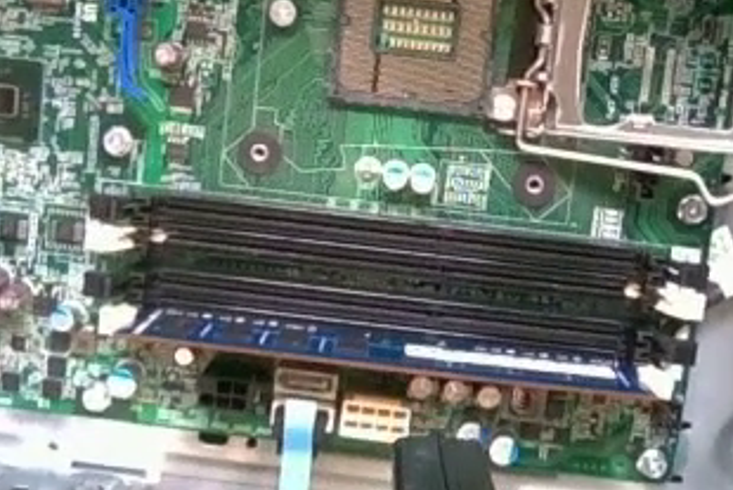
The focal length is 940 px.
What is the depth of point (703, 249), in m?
0.253
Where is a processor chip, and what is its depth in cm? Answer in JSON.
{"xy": [419, 10], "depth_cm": 24.7}
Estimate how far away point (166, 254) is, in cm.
25.2
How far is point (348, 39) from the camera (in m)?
0.248
